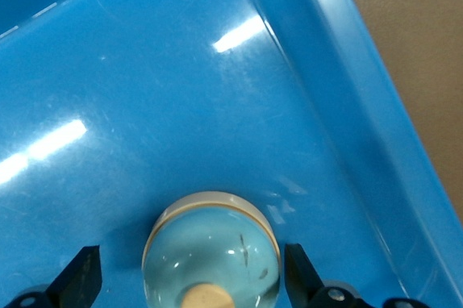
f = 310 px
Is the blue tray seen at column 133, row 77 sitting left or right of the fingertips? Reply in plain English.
Horizontally, the blue tray is offset from the gripper to the left.
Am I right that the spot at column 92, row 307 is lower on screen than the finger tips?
Yes.
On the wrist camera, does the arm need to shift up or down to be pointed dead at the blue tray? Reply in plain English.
From the wrist cam's viewpoint, getting the tool on the blue tray means going up.
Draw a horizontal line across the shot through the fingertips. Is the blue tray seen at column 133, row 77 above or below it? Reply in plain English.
The blue tray seen at column 133, row 77 appears above the fingertips in the shot.
